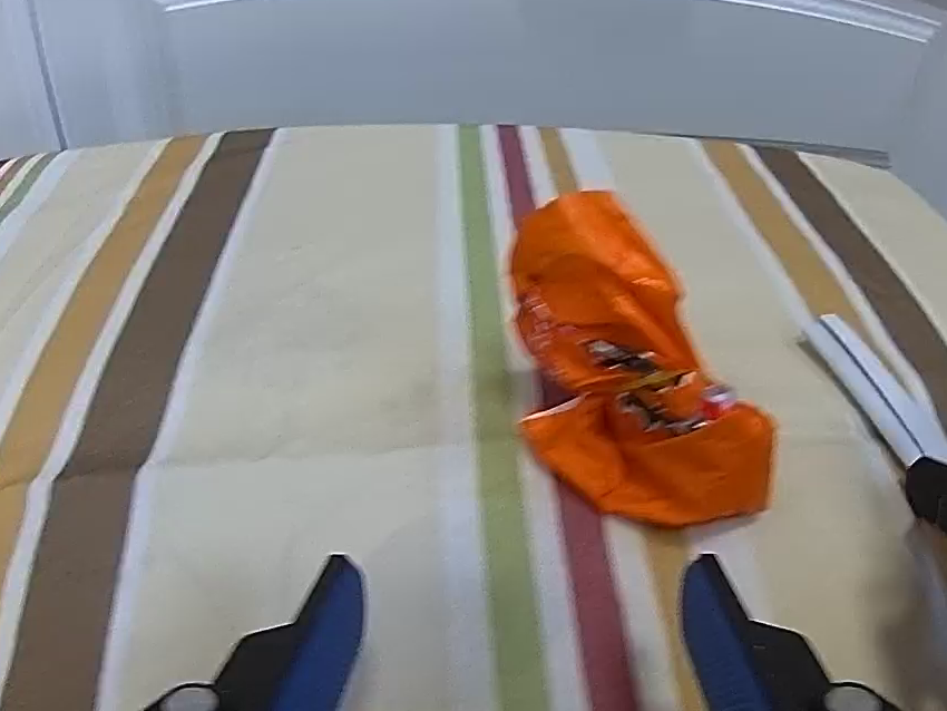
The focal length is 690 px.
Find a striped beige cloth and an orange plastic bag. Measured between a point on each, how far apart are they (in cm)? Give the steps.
Striped beige cloth: pixel (18, 437), depth ~ 17.6 cm
Orange plastic bag: pixel (655, 441), depth ~ 16.0 cm
Offset in the image plane ~ 19.3 cm
Depth offset = 17.6 - 16.0 = 1.6 cm
Distance = sqrt(offset in the image plane**2 + depth offset**2) = sqrt(19.3**2 + 1.6**2) = 19.4 cm
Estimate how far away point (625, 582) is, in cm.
16.3
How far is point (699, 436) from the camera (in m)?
0.155
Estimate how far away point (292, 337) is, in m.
0.215
